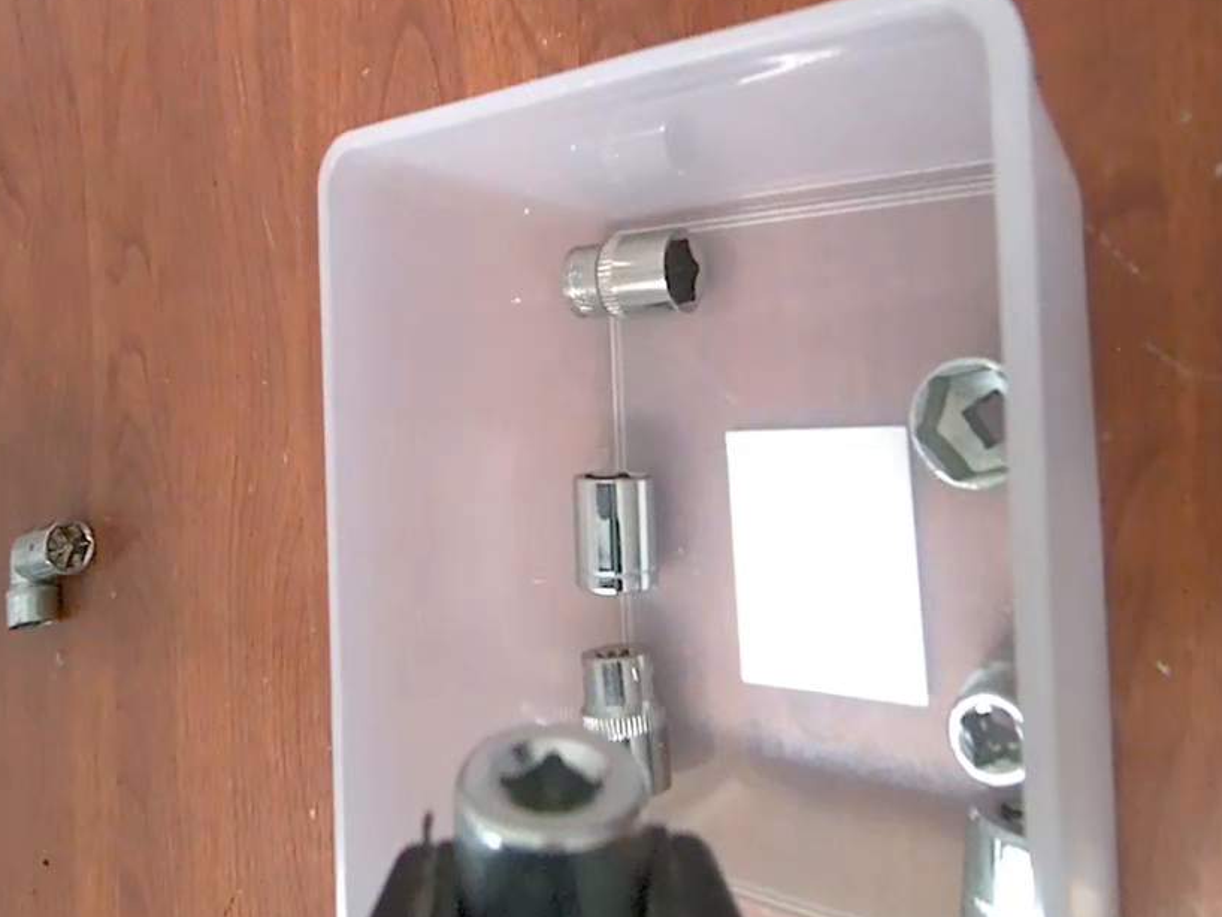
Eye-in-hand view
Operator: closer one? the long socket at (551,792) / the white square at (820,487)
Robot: the long socket
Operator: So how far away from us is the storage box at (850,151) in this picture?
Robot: 6.3in
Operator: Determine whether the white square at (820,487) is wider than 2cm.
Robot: yep
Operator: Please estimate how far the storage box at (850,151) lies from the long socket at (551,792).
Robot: 4.4in
